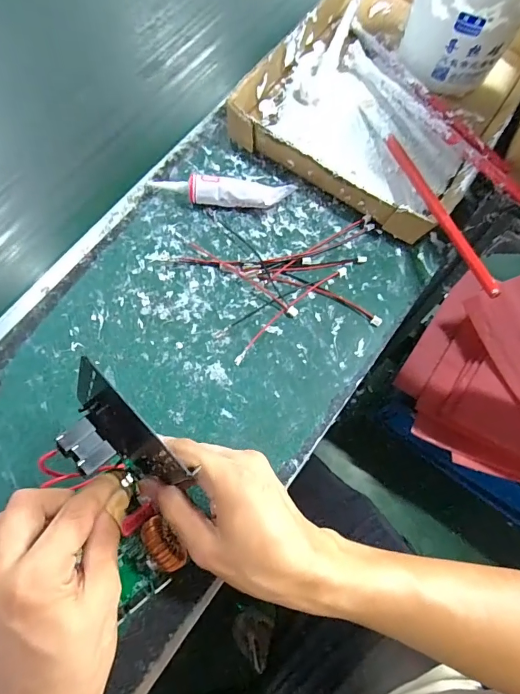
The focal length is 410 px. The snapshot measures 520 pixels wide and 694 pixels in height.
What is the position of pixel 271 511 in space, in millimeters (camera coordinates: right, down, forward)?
(7, 98, 241)

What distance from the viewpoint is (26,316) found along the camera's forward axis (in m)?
0.373

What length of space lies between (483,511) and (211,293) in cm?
98.6

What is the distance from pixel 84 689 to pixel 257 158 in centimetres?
44.2

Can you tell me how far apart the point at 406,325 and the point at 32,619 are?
1.012 metres

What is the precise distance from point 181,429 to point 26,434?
12.4cm

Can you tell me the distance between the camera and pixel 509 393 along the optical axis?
81.0 centimetres

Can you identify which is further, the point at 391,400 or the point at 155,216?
the point at 391,400

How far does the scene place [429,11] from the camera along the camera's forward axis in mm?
415

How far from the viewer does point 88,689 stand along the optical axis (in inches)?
8.02

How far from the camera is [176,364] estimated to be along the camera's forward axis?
1.173 ft

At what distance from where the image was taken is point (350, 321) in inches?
14.70

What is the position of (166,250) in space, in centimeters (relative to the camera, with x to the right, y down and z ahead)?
(-8.8, -9.0, 39.4)

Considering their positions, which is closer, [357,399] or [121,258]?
[121,258]

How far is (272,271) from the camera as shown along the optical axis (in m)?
0.386

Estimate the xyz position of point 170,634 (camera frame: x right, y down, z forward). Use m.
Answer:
(-0.066, 0.212, 0.294)

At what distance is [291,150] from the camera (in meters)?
0.401

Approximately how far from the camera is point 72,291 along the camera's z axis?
1.243ft

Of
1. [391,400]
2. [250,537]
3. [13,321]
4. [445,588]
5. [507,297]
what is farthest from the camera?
[391,400]

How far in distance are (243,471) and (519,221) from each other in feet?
1.356

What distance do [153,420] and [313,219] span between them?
0.244m

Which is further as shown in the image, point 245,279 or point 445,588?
point 245,279

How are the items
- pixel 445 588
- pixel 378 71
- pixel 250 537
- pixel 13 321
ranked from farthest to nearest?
pixel 378 71 > pixel 13 321 > pixel 445 588 > pixel 250 537
